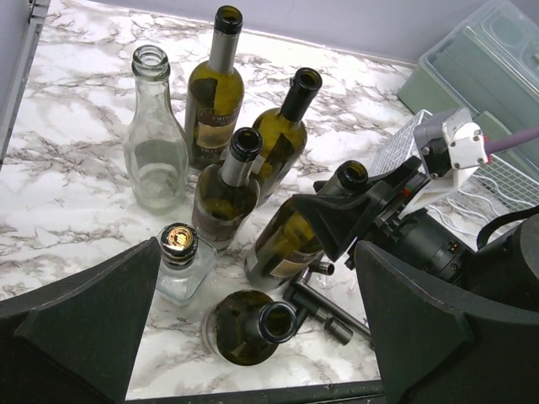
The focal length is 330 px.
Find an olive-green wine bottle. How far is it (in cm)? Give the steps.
Location: (216, 83)
Opposite edges: (187, 85), (244, 90)
Apparent span = sqrt((244 - 187)**2 + (90 - 85)**2) = 57 px
Actual span ~ 7.2 cm
Distance = focal length * actual span / apparent span = 330 * 7.2 / 57 = 41.7 cm
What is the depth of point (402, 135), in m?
0.596
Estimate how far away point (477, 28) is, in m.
0.609
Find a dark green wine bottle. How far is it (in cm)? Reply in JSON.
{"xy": [246, 327], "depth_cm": 28.1}
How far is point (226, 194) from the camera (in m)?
0.355
